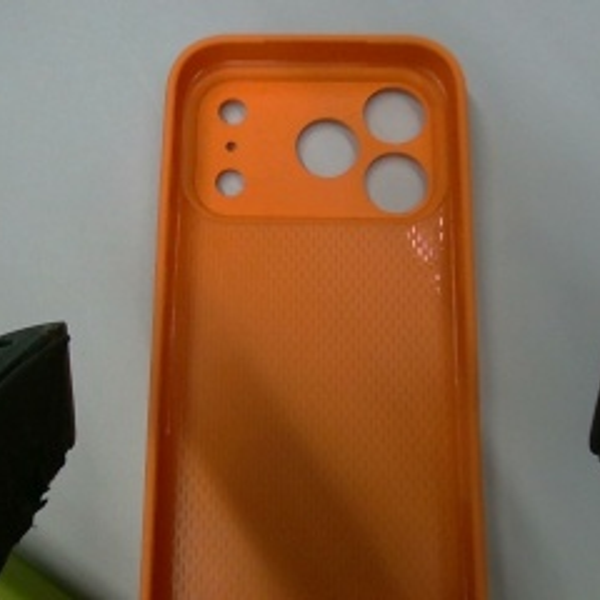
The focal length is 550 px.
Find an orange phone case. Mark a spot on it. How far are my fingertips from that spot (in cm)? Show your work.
Where the fingertips would meet: at (319, 331), depth ≈ 11.2 cm
Orange phone case: at (313, 376), depth ≈ 13.8 cm
Forward = object depth − fingertip depth = 13.8 − 11.2 = 2.6 cm
Right of the fingertips ≈ 0.1 cm
Down from the fingertips ≈ 1.3 cm
Distance = √(forward² + right² + down²) = √(2.6² + 0.1² + 1.3²) = 2.9 cm
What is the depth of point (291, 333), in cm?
14.1
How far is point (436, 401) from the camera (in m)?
0.14
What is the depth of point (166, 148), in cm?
14.8
